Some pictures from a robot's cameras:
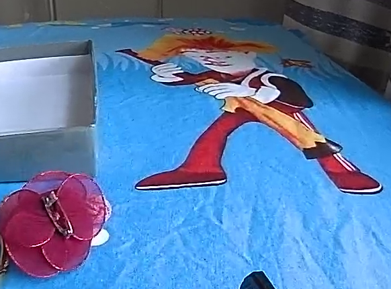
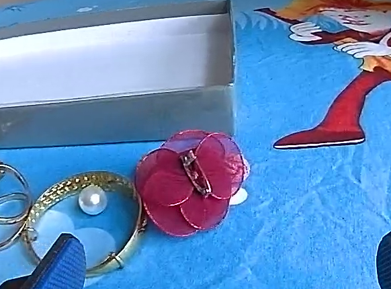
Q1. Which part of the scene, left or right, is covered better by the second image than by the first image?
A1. left

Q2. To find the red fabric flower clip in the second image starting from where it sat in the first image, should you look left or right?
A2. right

